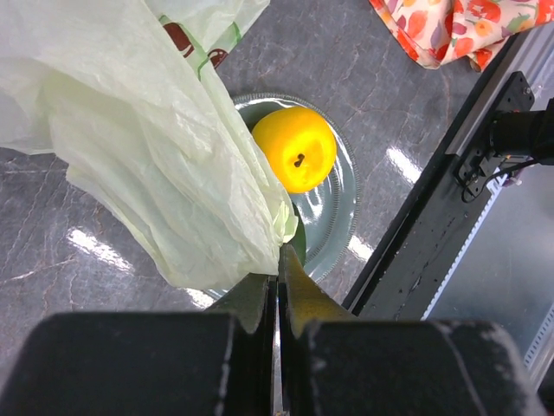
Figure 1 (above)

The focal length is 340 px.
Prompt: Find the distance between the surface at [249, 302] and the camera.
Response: roughly 0.086 m

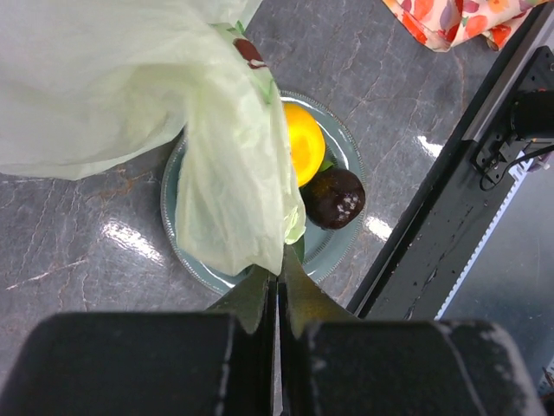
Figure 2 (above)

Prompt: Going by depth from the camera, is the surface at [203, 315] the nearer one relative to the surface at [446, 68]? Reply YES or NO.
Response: YES

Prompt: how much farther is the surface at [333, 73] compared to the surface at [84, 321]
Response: roughly 0.334 m

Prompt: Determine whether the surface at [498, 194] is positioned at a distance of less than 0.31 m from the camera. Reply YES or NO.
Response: NO

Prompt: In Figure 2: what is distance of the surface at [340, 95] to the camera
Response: roughly 0.376 m

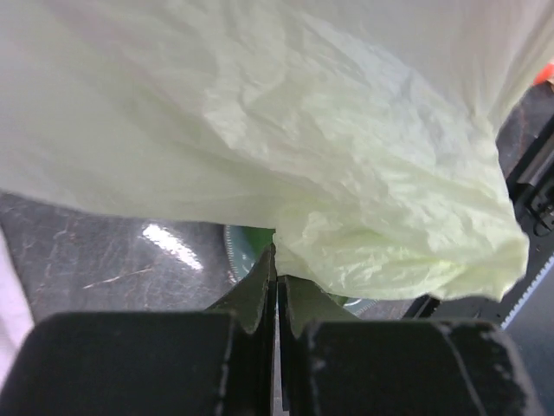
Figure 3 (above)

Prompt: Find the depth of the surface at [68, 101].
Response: roughly 0.194 m

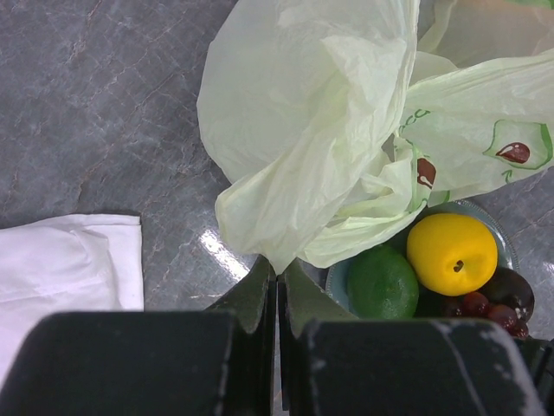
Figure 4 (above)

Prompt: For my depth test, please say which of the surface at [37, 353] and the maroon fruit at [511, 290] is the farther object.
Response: the maroon fruit at [511, 290]

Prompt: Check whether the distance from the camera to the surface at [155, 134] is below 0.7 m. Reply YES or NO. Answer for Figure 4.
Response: YES

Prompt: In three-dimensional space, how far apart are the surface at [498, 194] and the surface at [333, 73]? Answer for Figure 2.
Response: roughly 0.325 m

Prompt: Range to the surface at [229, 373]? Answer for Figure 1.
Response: roughly 0.035 m

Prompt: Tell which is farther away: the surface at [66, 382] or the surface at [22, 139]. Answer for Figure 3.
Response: the surface at [22, 139]

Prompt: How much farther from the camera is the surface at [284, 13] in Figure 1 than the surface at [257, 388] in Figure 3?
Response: 0.277 m

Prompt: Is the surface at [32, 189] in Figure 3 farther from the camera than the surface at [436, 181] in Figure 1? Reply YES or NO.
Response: NO

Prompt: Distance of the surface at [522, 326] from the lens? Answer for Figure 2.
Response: roughly 0.592 m

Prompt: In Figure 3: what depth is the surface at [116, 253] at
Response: roughly 0.326 m

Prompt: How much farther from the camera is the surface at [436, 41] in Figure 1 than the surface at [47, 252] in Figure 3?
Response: 0.111 m

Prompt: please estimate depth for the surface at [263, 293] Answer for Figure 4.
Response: roughly 0.093 m

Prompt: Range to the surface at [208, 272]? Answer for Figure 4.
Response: roughly 0.354 m

